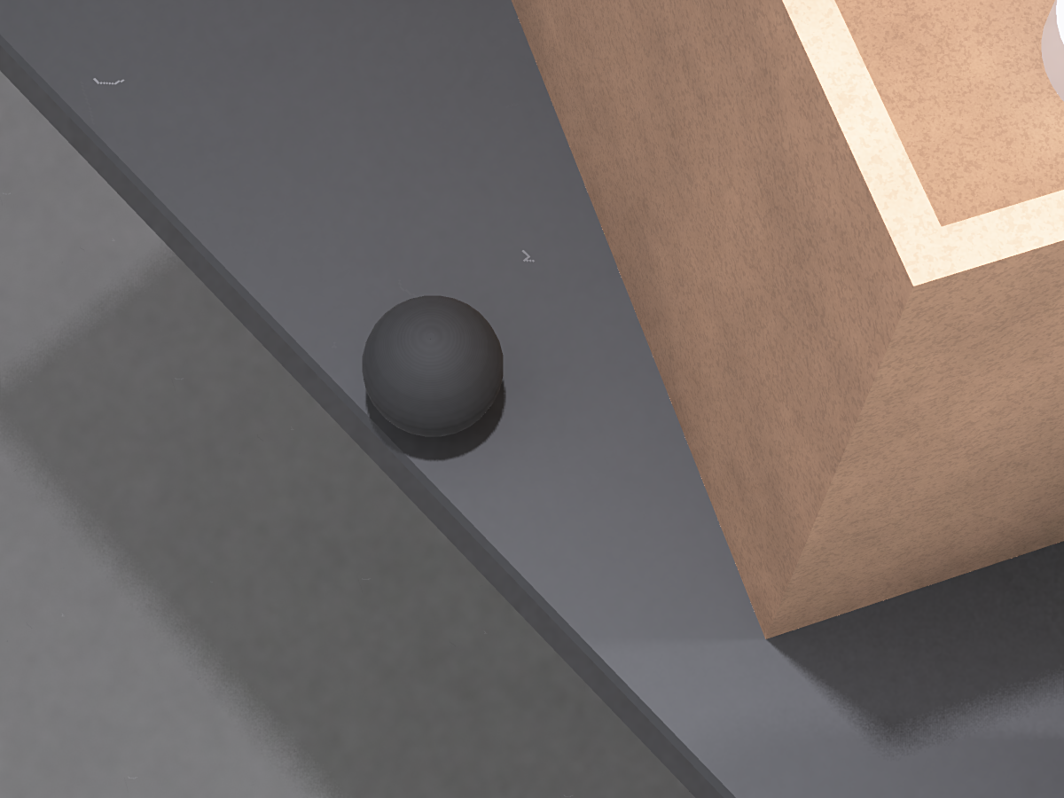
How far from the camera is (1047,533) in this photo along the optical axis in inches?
22.21

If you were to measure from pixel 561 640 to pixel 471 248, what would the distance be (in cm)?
12.2

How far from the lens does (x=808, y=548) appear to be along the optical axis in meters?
0.496

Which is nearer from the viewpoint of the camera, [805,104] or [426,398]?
[805,104]

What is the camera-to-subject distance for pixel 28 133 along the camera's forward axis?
1436 millimetres

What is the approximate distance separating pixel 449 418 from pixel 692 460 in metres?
0.074

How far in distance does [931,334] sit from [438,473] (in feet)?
0.730

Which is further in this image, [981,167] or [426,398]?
[981,167]

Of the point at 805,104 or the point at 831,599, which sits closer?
the point at 805,104

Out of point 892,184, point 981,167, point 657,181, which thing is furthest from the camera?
point 981,167

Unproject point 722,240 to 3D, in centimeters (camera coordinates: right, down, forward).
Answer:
(4.5, -3.7, 48.3)

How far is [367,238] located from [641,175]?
10.5 cm

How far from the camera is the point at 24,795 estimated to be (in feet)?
4.109

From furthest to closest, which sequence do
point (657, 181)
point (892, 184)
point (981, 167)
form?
1. point (981, 167)
2. point (657, 181)
3. point (892, 184)

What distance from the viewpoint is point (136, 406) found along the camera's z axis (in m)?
1.355

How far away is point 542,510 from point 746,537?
0.203 ft

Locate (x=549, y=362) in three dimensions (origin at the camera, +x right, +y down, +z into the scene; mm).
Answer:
(5, -11, 598)

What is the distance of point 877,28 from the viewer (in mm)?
642

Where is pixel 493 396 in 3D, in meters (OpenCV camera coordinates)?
(-0.011, -0.001, 0.570)

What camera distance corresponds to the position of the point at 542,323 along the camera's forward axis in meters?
0.603

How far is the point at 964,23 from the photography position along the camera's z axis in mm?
643

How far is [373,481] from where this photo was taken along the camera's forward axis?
1337 millimetres

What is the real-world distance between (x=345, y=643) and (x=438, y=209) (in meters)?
0.714
